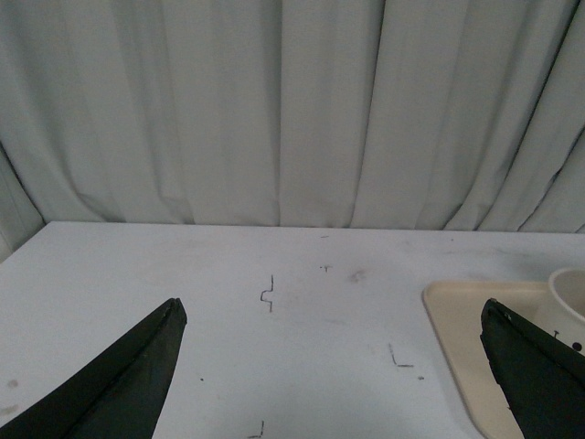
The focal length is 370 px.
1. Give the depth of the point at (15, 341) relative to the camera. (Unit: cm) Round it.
41 centimeters.
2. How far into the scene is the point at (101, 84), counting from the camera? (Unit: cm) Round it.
47 centimeters.
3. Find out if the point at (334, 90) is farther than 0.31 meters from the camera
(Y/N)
Y.
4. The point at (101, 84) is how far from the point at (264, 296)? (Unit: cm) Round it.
35 centimeters.
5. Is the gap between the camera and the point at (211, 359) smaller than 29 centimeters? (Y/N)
N.
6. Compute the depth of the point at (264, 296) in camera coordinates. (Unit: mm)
477 millimeters.
